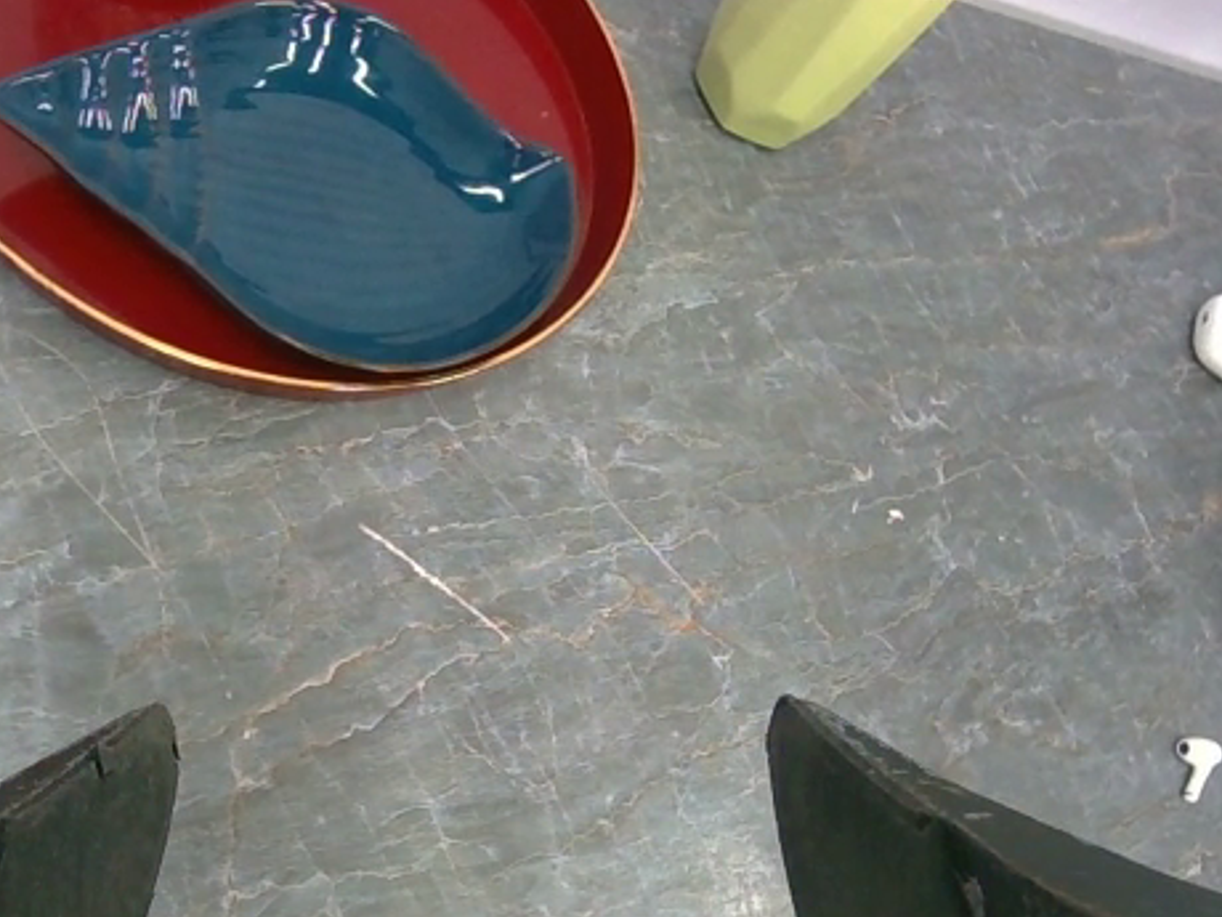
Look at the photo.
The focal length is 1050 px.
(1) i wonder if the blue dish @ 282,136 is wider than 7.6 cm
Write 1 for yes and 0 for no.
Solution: 1
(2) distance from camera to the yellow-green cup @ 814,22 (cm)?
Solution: It's roughly 44.5 cm from the lens.
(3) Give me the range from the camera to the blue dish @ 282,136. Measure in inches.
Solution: That's 15.7 in.
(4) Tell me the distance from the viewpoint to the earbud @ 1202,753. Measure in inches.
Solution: That's 19.5 in.
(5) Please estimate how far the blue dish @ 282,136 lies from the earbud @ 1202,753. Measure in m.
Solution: Estimated: 0.503 m.
